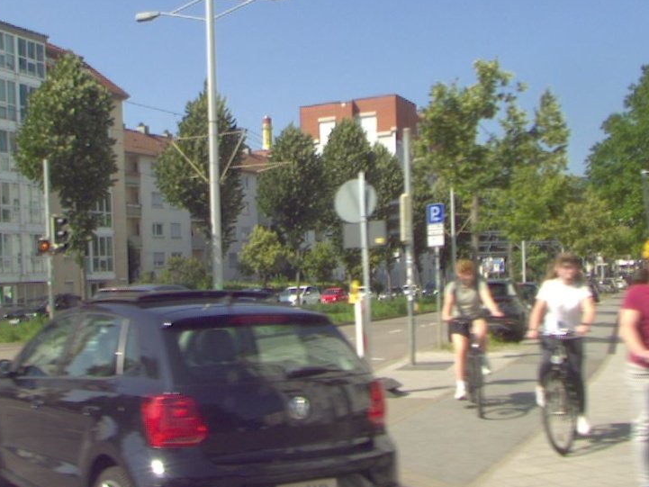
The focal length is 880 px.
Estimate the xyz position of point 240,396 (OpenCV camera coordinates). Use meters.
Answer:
(-0.41, 0.71, 4.21)

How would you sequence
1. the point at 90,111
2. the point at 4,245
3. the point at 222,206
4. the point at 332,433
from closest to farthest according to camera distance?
the point at 332,433 < the point at 90,111 < the point at 222,206 < the point at 4,245

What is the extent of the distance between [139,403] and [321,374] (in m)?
0.94

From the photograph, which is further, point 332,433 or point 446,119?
point 446,119

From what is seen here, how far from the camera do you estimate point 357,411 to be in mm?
4906

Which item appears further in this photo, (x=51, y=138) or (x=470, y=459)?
(x=51, y=138)

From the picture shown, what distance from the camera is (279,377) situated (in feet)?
15.9

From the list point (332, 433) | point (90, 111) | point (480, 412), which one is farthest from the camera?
point (90, 111)

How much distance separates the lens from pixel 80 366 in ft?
16.8

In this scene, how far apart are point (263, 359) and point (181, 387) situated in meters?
1.73

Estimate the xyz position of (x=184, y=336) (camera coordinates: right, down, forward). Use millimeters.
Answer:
(-722, 455, 4451)

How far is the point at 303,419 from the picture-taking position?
14.3 ft

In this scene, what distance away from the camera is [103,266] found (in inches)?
2201

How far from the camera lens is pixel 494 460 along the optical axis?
8.06m

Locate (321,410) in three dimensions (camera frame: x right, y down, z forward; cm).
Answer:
(-2, 82, 451)

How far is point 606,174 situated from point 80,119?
206 ft

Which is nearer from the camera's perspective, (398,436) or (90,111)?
(398,436)

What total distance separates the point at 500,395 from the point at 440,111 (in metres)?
9.44

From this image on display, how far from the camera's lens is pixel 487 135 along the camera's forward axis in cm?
2077

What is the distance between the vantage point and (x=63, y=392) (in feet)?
16.5

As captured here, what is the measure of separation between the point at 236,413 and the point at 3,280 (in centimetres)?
4618

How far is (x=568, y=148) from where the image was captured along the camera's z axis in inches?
789

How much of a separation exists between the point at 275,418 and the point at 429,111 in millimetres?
16646
